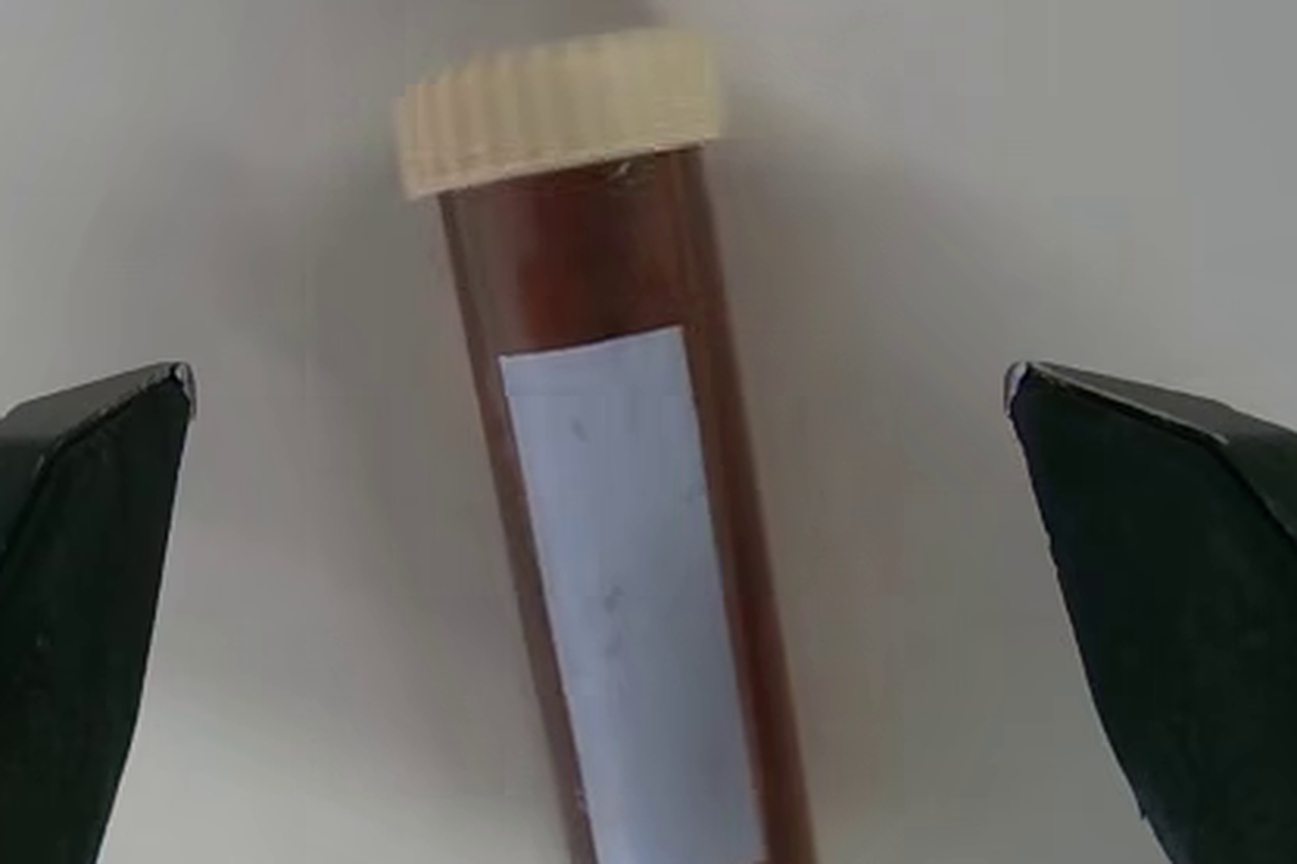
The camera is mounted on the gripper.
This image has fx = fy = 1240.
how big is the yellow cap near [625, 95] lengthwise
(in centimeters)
3.1cm
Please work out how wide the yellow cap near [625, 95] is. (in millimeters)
11mm
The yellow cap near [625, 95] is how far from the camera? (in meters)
0.113m
